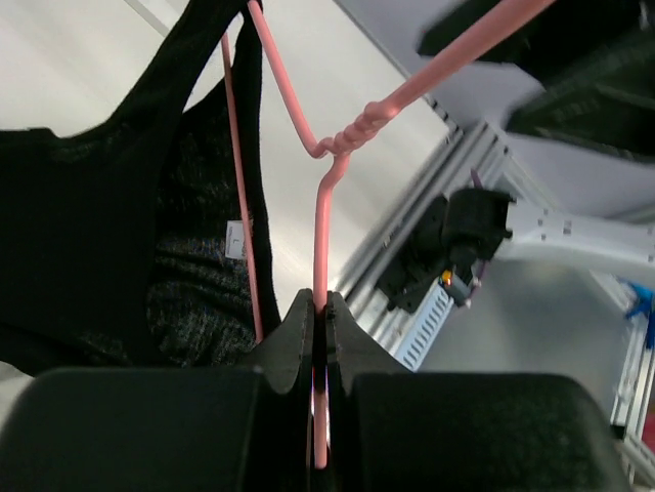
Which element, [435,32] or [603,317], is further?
[603,317]

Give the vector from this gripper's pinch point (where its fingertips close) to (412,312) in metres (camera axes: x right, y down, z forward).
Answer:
(0.119, 0.068, 0.408)

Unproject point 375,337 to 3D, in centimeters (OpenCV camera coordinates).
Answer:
(6.1, 11.6, 52.5)

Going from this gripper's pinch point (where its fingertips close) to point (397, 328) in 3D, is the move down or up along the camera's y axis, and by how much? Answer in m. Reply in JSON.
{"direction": "down", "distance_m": 0.088}

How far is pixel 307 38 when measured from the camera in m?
0.61

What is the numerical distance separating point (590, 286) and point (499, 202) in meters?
0.45

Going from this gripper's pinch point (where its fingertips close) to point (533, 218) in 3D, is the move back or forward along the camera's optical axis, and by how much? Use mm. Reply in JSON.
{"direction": "forward", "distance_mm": 308}

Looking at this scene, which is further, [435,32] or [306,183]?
[306,183]

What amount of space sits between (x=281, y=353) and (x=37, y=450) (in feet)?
0.19

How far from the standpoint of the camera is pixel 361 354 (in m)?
0.09

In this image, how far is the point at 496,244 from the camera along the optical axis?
0.46m

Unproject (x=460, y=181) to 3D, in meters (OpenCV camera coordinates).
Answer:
(0.221, -0.114, 0.672)

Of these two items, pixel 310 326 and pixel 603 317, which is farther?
pixel 603 317

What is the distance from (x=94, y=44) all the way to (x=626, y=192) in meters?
0.84

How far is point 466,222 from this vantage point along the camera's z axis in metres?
0.47

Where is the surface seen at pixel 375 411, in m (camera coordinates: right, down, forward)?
(0.004, 0.014, 0.034)

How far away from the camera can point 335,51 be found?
24.65 inches

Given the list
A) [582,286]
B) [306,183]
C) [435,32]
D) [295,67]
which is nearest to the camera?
[435,32]

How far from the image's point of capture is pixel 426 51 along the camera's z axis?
0.23 meters

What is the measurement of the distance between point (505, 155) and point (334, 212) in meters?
0.40

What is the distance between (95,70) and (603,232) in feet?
1.99

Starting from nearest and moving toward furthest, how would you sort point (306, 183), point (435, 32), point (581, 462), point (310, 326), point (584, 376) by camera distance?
point (581, 462)
point (310, 326)
point (435, 32)
point (306, 183)
point (584, 376)

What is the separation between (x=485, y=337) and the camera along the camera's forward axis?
0.61 m

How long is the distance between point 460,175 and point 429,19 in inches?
10.42

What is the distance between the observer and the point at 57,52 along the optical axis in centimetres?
43.9

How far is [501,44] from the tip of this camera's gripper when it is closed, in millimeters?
201

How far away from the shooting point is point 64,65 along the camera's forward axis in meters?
0.44
